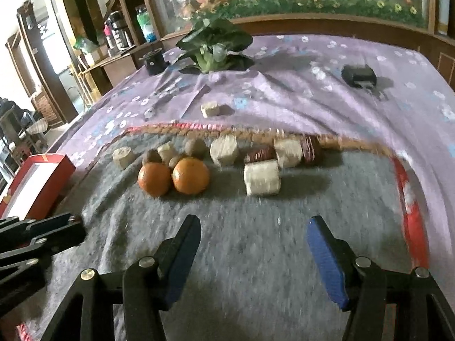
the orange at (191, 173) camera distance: 0.179 metres
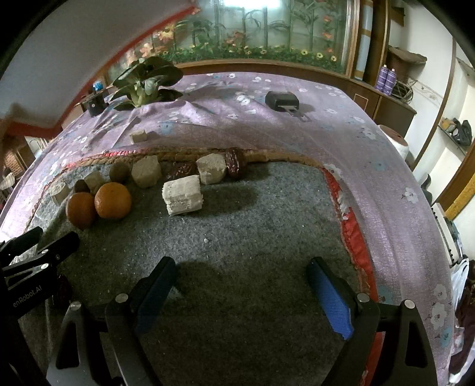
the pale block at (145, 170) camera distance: 0.143 metres
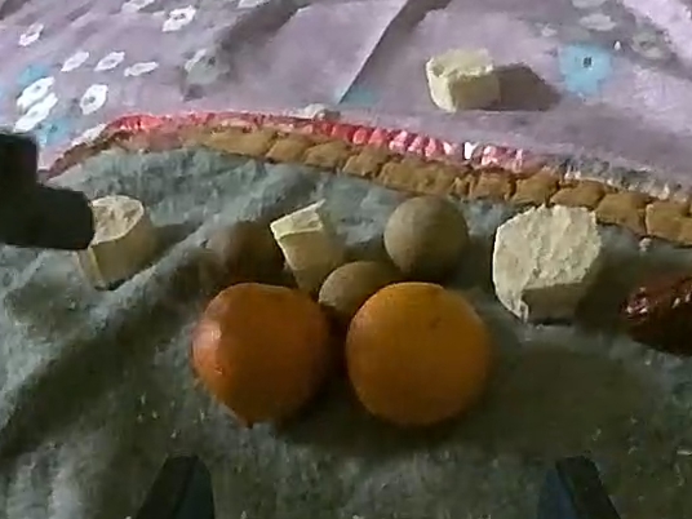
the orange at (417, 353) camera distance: 0.174 metres
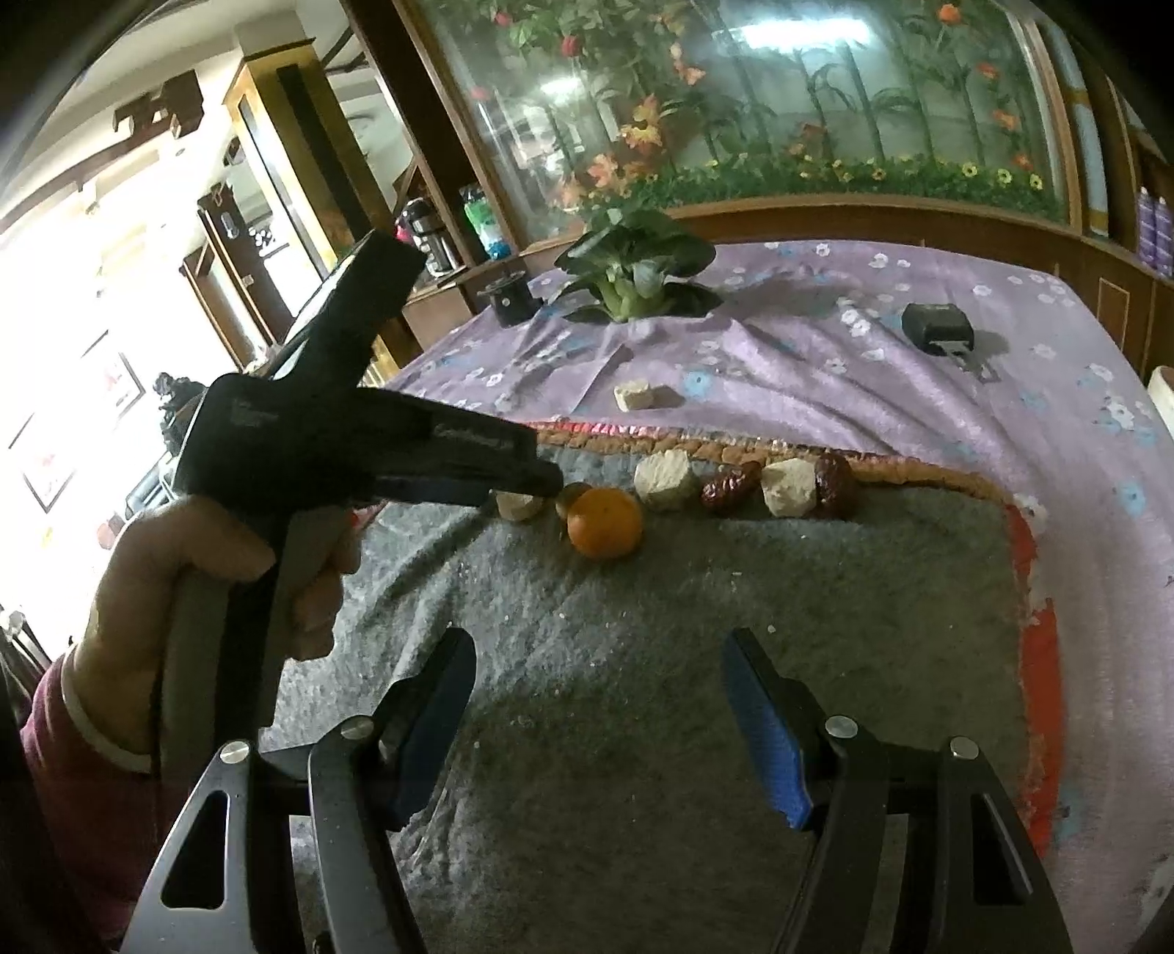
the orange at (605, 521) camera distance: 0.189 metres
